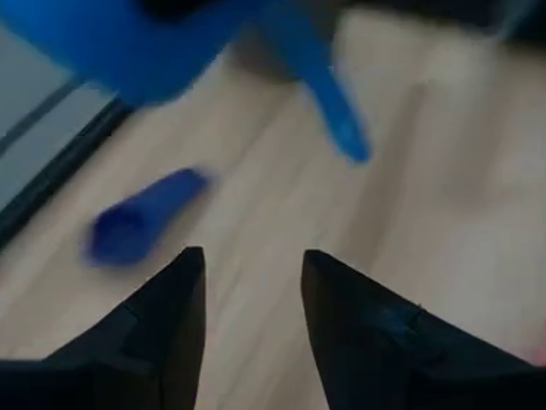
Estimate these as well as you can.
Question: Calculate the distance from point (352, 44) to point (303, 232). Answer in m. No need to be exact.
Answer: 0.27 meters.

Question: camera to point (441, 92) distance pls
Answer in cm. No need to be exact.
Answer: 50 centimeters.

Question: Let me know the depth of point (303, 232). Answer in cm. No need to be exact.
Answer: 39 centimeters.

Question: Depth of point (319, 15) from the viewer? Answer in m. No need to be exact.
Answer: 0.46 meters.

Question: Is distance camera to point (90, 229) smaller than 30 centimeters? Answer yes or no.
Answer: No.

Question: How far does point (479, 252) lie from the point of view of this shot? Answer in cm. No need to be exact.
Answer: 38 centimeters.

